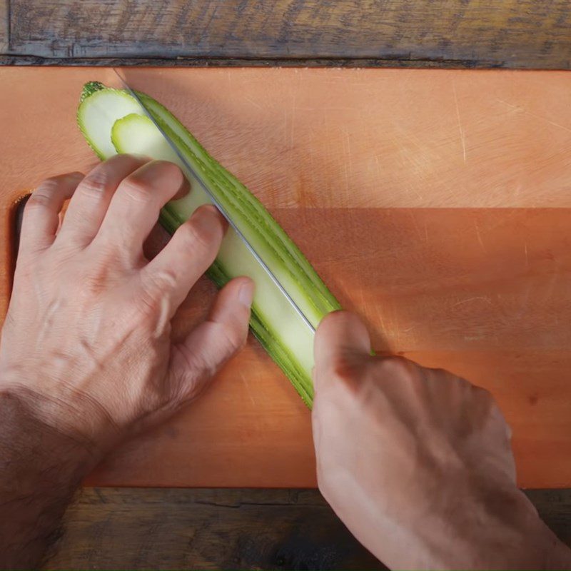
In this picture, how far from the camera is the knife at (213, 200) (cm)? Maybe 53.3 centimeters.
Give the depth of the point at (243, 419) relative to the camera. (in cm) I'd estimate 55.3 centimeters.
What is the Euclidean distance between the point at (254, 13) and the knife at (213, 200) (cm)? Roughly 13.5 centimeters.
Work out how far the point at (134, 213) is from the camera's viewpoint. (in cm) 51.8 centimeters from the camera.
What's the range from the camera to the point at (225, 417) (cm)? 55.3 centimeters or so.
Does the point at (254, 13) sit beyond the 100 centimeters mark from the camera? no
